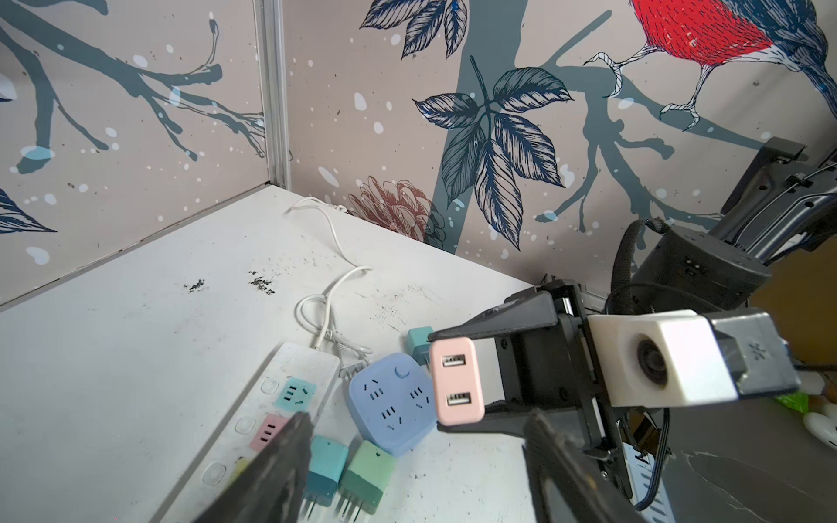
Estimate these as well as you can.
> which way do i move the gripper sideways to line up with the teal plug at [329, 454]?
left
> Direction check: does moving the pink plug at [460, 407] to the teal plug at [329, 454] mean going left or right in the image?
left
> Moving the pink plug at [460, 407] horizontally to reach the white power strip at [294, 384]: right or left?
left
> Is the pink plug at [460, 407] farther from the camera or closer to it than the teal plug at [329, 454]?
closer
